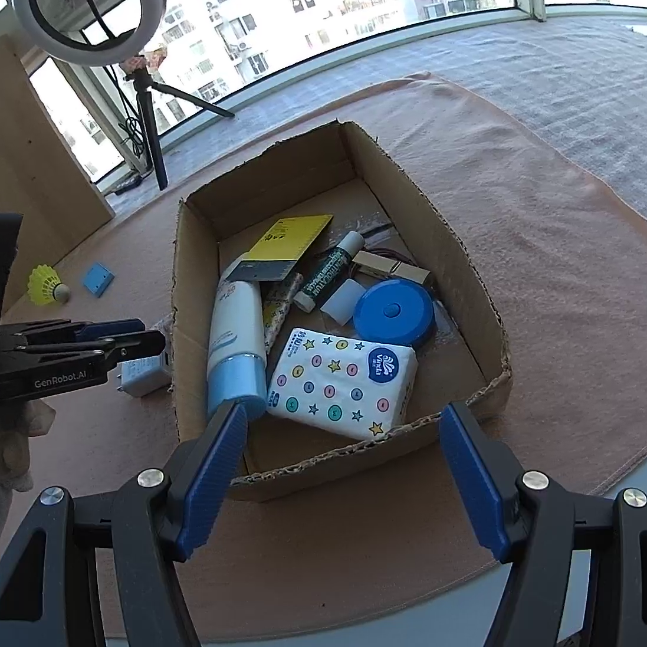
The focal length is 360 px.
Question: To get to the wooden clip, does the tissue pack need to travel up or down in the frame?
Answer: up

Question: Does the tissue pack measure under 0.9 inches across? Reply YES or NO.
Answer: NO

Question: What should the robot do to move the tissue pack at (343, 381) to where the blue round case at (393, 313) is? Give the distances along the camera's left/right, up/down and forward/back. (in inches)
Answer: 1.2 to the right; 1.4 up; 1.2 forward

